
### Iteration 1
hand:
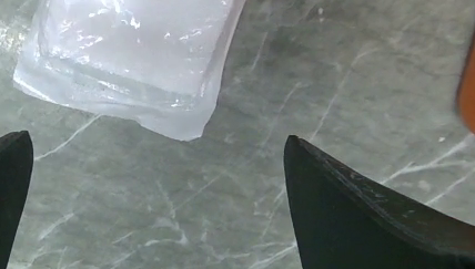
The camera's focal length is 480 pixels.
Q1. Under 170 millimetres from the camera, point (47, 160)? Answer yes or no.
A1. no


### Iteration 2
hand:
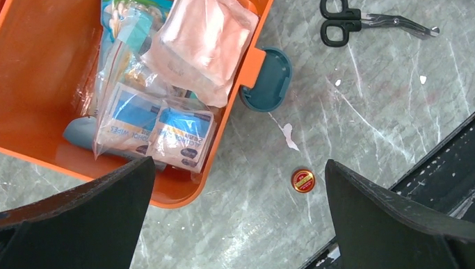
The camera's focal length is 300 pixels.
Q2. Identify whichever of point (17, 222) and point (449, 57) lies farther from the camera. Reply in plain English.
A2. As for point (17, 222) and point (449, 57), the farther away is point (449, 57).


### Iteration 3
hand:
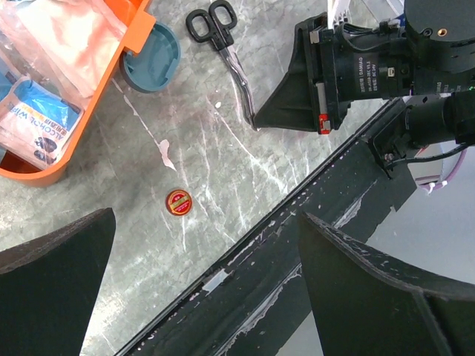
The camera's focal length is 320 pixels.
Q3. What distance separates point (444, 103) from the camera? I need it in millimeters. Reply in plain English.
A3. The depth of point (444, 103) is 448 millimetres.

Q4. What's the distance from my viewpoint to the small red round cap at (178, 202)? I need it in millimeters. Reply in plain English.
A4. The small red round cap at (178, 202) lies at roughly 314 millimetres from the camera.

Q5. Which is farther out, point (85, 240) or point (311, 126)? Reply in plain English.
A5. Between point (85, 240) and point (311, 126), the greater distance from the camera belongs to point (311, 126).

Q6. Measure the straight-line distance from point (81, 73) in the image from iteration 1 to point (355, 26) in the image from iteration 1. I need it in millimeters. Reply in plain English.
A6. As the crow flies, point (81, 73) in the image from iteration 1 to point (355, 26) in the image from iteration 1 is 135 millimetres.

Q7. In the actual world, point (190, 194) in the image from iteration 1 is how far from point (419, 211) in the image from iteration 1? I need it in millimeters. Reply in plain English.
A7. distance from point (190, 194) in the image from iteration 1 to point (419, 211) in the image from iteration 1 is roughly 185 millimetres


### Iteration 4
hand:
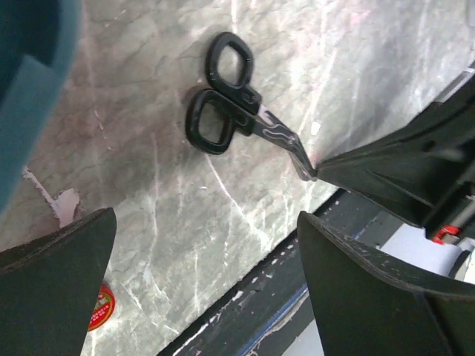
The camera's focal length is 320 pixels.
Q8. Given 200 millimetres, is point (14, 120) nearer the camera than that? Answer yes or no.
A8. yes

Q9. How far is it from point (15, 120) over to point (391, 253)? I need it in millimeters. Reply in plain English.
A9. In the real scene, point (15, 120) and point (391, 253) are separated by 423 millimetres, point to point.

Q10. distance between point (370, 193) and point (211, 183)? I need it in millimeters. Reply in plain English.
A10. distance from point (370, 193) to point (211, 183) is roughly 124 millimetres

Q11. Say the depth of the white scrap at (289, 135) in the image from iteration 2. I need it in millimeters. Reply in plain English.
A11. By my estimate, the white scrap at (289, 135) in the image from iteration 2 is 332 millimetres from the camera.

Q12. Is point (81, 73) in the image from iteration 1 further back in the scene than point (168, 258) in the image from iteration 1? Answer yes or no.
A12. no


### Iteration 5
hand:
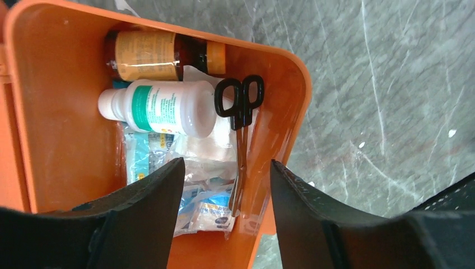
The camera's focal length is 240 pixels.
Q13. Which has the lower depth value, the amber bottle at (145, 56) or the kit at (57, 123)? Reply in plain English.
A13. Comparing how far the amber bottle at (145, 56) and the kit at (57, 123) are from the camera, the nearer is the kit.

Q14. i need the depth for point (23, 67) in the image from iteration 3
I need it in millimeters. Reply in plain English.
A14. The distance between the lens and point (23, 67) in the image from iteration 3 is 207 millimetres.


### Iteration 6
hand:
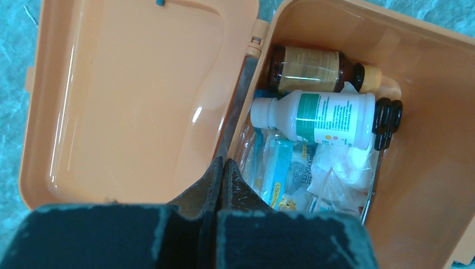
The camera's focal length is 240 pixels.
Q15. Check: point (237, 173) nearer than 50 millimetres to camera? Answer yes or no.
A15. no

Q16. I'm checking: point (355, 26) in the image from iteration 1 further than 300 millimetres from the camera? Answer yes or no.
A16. no

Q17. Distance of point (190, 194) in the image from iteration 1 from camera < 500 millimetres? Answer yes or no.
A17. yes

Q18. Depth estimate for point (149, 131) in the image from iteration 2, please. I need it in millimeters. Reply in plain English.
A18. Relative to the camera, point (149, 131) in the image from iteration 2 sits at a depth of 258 millimetres.

